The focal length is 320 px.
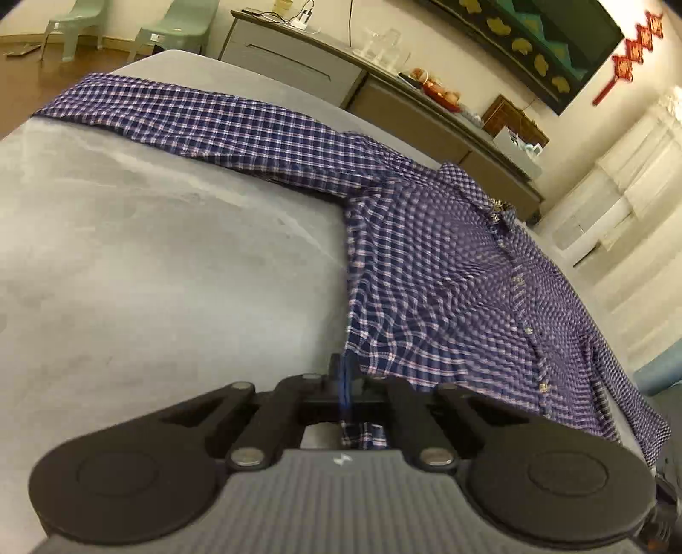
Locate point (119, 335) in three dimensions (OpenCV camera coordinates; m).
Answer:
(-0.108, 0.023, 0.124)

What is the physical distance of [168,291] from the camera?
150mm

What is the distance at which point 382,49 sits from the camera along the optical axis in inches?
42.91

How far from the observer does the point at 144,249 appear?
15.5cm

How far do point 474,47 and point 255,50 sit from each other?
106.7 cm

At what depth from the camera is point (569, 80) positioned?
1112mm

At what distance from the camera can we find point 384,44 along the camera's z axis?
3.524 ft

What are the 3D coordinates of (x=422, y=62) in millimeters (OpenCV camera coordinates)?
(396, -1133, 1261)

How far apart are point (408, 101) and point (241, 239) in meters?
1.270

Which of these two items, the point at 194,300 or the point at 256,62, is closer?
the point at 194,300

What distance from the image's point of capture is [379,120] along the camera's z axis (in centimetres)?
122.5

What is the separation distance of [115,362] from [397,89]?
1373mm

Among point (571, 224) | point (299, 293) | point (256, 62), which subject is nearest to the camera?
point (299, 293)

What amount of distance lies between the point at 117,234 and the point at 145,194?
0.040 m

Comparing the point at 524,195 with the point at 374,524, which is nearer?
the point at 374,524

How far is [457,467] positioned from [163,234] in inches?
7.32

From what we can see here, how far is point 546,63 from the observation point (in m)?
1.082

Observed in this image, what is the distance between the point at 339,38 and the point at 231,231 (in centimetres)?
153.5

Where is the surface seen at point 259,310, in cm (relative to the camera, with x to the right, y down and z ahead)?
(-4.6, 1.3, 17.2)

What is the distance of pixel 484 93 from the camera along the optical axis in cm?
135.1

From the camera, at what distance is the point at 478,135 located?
1252 millimetres

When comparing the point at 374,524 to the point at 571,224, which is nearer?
the point at 374,524

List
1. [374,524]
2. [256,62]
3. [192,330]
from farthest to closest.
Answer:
[256,62] > [192,330] > [374,524]
